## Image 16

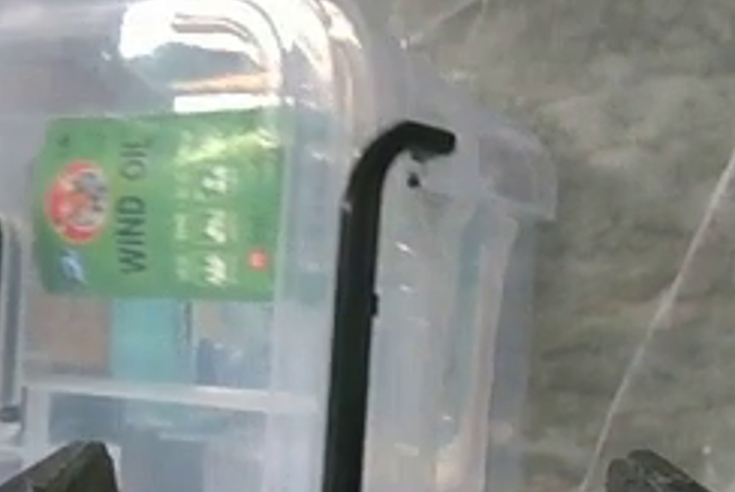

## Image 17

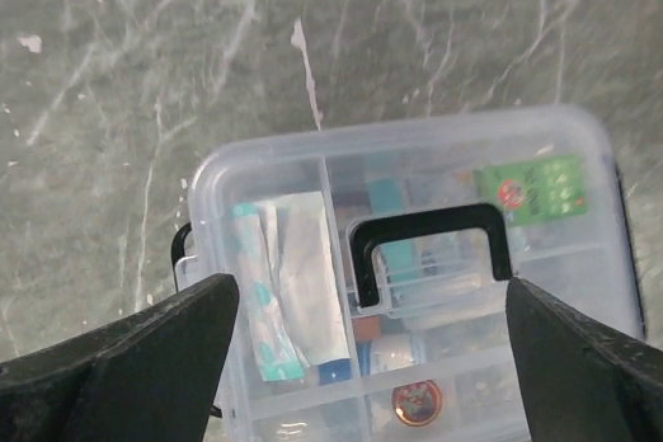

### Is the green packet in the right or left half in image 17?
right

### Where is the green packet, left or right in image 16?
left

